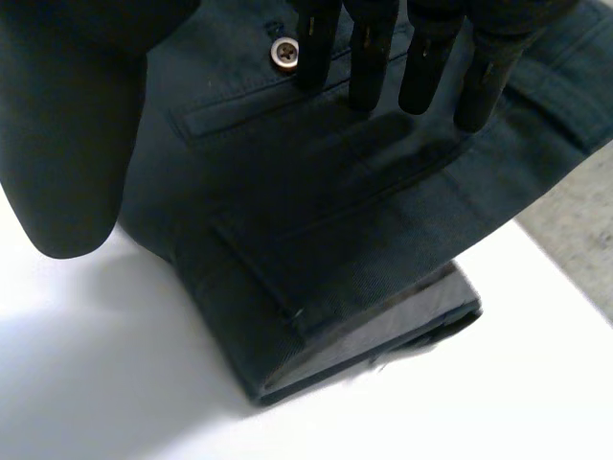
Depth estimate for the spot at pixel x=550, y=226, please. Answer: Approximately 0.59 m
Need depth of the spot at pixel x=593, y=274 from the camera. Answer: Approximately 0.55 m
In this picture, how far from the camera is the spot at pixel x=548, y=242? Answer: Approximately 0.59 m
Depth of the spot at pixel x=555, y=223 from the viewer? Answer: Approximately 0.58 m
